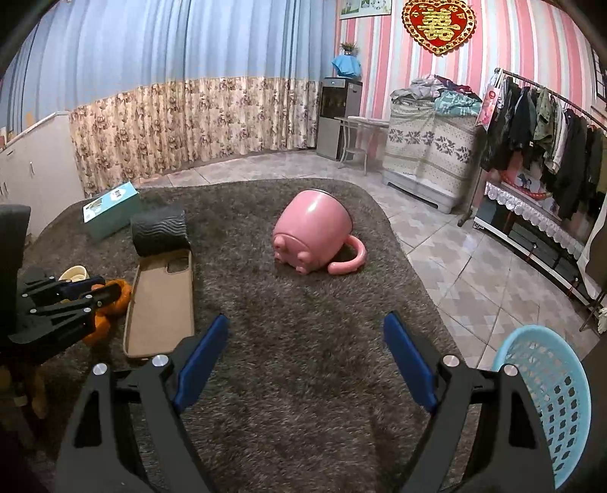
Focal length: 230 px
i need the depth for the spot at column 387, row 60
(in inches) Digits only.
72.4
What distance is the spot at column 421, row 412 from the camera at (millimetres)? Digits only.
130
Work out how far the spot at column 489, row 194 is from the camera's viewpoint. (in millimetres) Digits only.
1353
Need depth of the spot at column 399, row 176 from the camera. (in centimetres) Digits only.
189.6
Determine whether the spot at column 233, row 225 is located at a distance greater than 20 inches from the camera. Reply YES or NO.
NO
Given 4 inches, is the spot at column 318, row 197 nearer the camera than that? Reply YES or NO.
NO
